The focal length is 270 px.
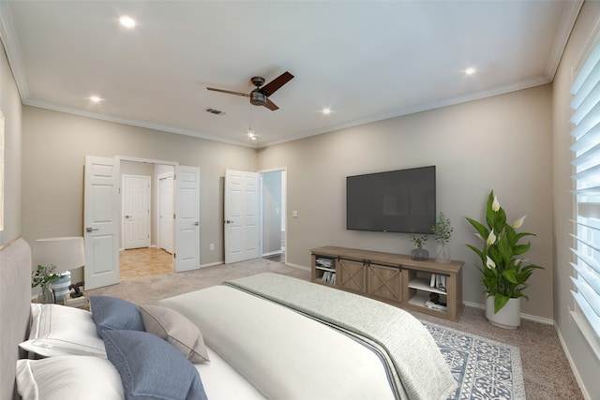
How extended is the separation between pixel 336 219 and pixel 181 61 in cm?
322

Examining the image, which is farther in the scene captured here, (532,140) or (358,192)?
(358,192)

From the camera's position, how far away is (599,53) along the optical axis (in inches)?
59.4

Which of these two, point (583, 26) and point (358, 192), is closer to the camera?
point (583, 26)

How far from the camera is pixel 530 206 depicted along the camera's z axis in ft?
9.55

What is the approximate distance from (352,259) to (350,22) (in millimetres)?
2787

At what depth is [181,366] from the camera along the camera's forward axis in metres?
0.92

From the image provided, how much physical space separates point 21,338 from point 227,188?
4579 millimetres

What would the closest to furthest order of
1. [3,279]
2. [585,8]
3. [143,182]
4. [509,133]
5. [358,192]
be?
1. [3,279]
2. [585,8]
3. [509,133]
4. [358,192]
5. [143,182]

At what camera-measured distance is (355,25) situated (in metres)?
2.09

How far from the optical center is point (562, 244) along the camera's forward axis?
2361 millimetres

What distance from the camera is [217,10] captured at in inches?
76.4

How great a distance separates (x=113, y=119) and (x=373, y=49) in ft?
13.4

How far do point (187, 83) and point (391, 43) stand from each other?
2.22 metres

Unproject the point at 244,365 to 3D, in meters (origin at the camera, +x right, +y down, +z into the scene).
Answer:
(-0.24, 0.72, 1.15)

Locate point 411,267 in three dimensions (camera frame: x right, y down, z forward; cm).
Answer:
(133, 81, 318)

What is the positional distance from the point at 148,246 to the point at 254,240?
375cm

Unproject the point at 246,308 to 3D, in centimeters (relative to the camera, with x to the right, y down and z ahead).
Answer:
(-33, 67, 163)

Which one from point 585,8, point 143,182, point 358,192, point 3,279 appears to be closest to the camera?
point 3,279

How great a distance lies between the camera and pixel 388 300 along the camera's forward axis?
3.41 metres

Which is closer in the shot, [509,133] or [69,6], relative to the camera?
[69,6]

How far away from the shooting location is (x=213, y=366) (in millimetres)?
1195

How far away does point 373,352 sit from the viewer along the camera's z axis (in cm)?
129
